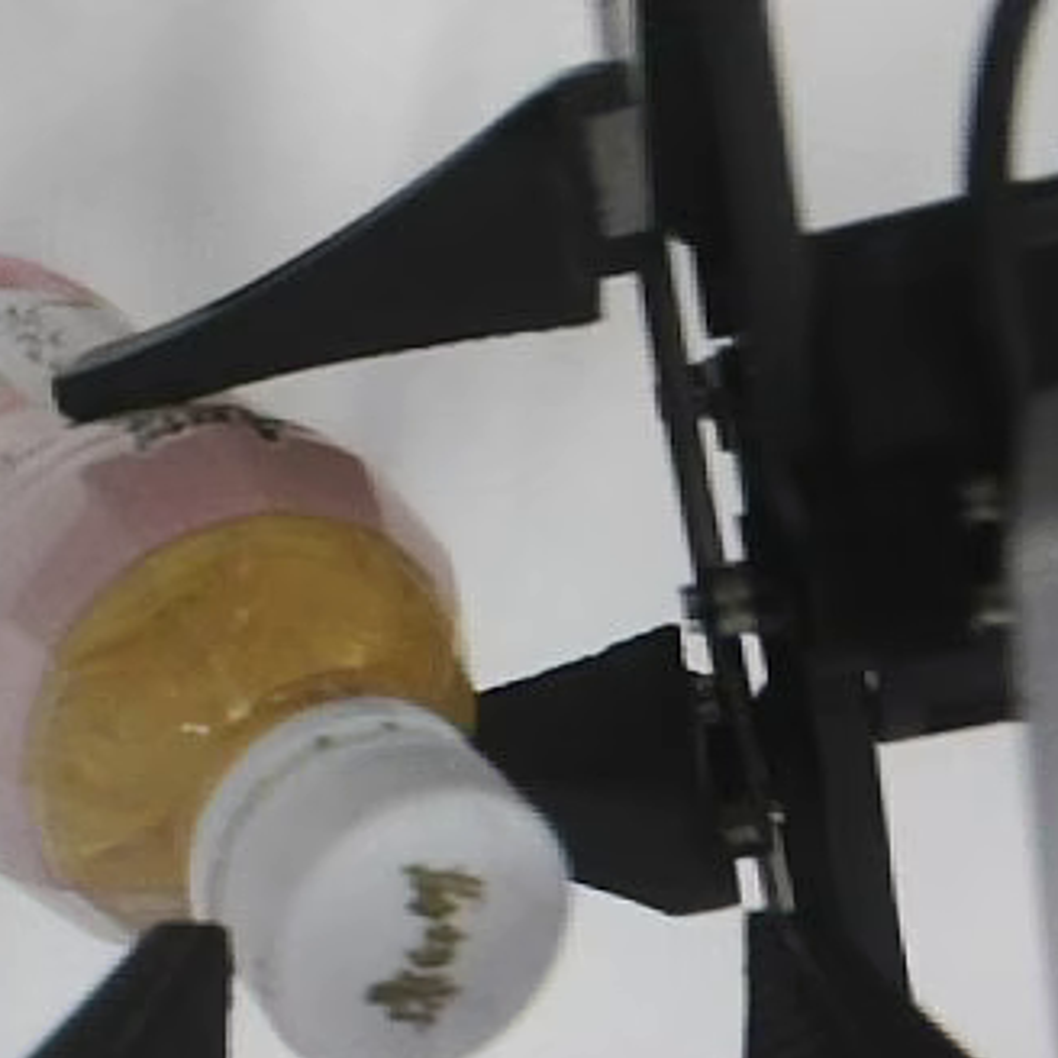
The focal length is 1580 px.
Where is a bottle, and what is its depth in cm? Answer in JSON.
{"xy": [179, 653], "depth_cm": 17.3}
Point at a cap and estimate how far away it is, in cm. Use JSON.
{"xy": [388, 888], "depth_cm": 14.4}
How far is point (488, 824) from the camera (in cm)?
14.7
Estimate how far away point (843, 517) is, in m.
0.170
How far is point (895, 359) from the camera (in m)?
0.165
